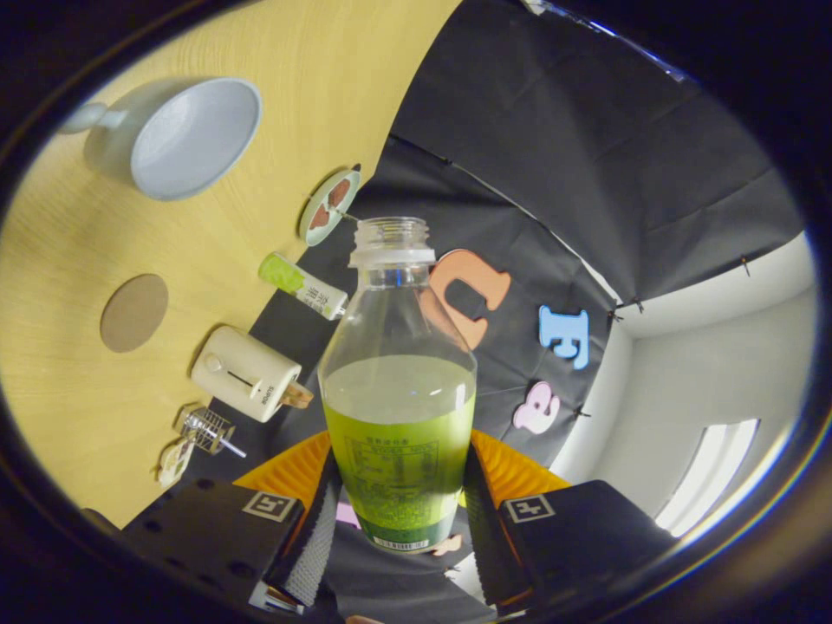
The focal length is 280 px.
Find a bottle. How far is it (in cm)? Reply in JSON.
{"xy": [396, 369], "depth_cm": 9.6}
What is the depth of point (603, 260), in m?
1.020
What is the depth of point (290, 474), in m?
0.092
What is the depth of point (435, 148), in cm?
85.8
